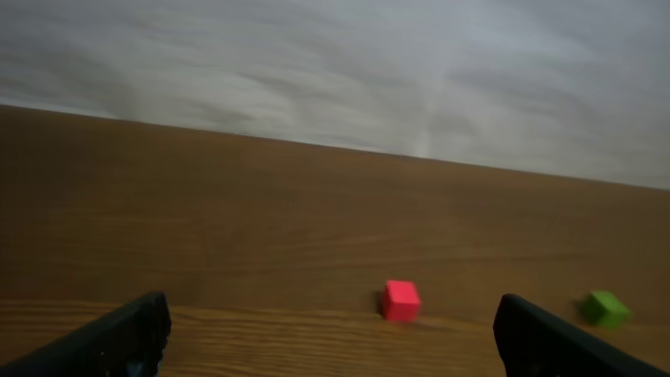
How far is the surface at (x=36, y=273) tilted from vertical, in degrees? 90
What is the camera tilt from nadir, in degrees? 61
